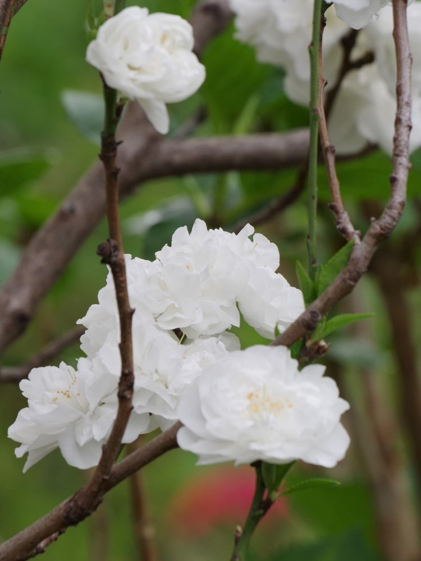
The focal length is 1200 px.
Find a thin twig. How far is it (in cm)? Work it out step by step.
Pixel: (122, 295)
Edges: (100, 492), (111, 88)
Size in pixels = sqrt((111 - 100)**2 + (492 - 88)**2) = 404 px
Physical size ~ 10.3 cm
Distance = focal length * physical size / size in pixels = 1200 * 10.3 / 404 = 30.6 cm
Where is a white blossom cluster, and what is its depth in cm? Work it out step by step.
Pixel: (191, 363)
Edges: (22, 391), (323, 368)
Size in pixels = sqrt((323 - 22)**2 + (391 - 368)**2) = 302 px
Physical size ~ 8.3 cm
Distance = focal length * physical size / size in pixels = 1200 * 8.3 / 302 = 33.0 cm
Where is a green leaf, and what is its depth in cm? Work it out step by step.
Pixel: (310, 485)
Edges: (279, 493), (338, 481)
Size in pixels = sqrt((338 - 279)**2 + (493 - 481)**2) = 60 px
Physical size ~ 1.6 cm
Distance = focal length * physical size / size in pixels = 1200 * 1.6 / 60 = 32.0 cm
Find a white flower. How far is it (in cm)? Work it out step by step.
Pixel: (263, 411)
Edges: (179, 406), (341, 414)
Size in pixels = sqrt((341 - 179)**2 + (414 - 406)**2) = 162 px
Physical size ~ 4.1 cm
Distance = focal length * physical size / size in pixels = 1200 * 4.1 / 162 = 30.4 cm
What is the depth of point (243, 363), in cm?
30.8
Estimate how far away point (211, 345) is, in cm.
33.2
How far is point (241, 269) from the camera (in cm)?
34.3
